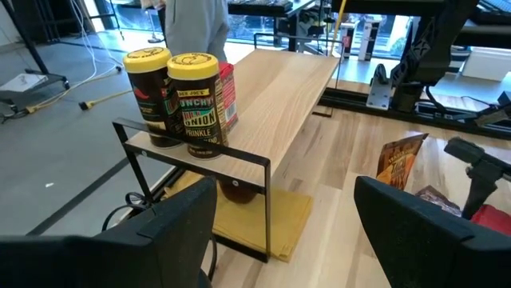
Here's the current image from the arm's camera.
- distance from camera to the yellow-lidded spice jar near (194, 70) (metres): 0.24
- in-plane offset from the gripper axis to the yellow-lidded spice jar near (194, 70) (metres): 0.07 left, then 0.04 up
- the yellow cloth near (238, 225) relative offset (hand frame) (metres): 0.04 left, then 0.19 down, then 0.23 forward
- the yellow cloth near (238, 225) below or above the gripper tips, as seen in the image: below
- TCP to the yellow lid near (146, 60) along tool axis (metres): 0.17
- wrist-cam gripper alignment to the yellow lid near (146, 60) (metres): 0.12 left, then 0.05 up
